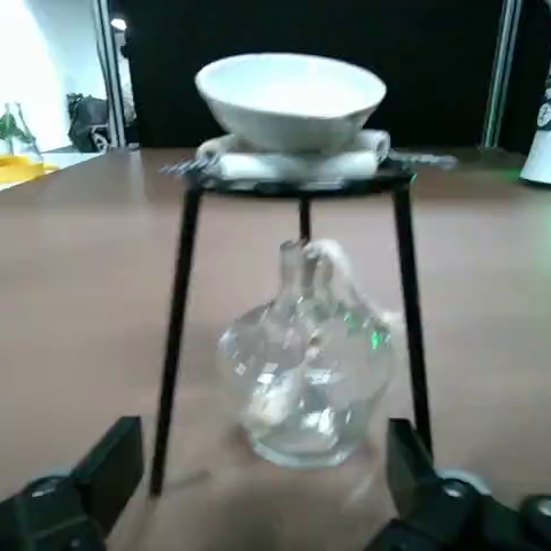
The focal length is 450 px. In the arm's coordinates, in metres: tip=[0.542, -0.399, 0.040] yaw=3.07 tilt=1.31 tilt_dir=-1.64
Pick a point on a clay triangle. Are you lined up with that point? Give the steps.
Clay triangle: at (364, 162)
Going straight down, the gripper lands at: (272, 511)
Error right in the image ≈ 0.033 m
Error up in the image ≈ 0.016 m
Image right, in the arm's axes = (cos(yaw), sin(yaw)) = (cos(3.07), sin(3.07)) = (-0.997, 0.072)
Image up, in the arm's axes = (-sin(yaw), cos(yaw)) = (-0.072, -0.997)
Move = error right · image right + error up · image up = 0.033 · (-0.997, 0.072) + 0.016 · (-0.072, -0.997) = (-0.034, -0.014) m
New position = tip + move = (0.542, -0.399) + (-0.034, -0.014) = (0.508, -0.413) m
Length of the move = √((-0.034)² + (-0.014)²) = 0.037 m
Lined up (within 0.02 m)? 0.037 ≥ 0.02, so no
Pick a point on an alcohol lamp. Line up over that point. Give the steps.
Alcohol lamp: at (308, 374)
Going straight down, the gripper lands at: (272, 511)
Error right in the image ≈ 0.015 m
Error up in the image ≈ 0.023 m
Image right, in the arm's axes = (cos(yaw), sin(yaw)) = (cos(3.07), sin(3.07)) = (-0.997, 0.072)
Image up, in the arm's axes = (-sin(yaw), cos(yaw)) = (-0.072, -0.997)
Move = error right · image right + error up · image up = 0.015 · (-0.997, 0.072) + 0.023 · (-0.072, -0.997) = (-0.017, -0.022) m
New position = tip + move = (0.542, -0.399) + (-0.017, -0.022) = (0.525, -0.421) m
Length of the move = √((-0.017)² + (-0.022)²) = 0.028 m
Lined up before moving (within 0.02 m)? 0.028 ≥ 0.02, so no
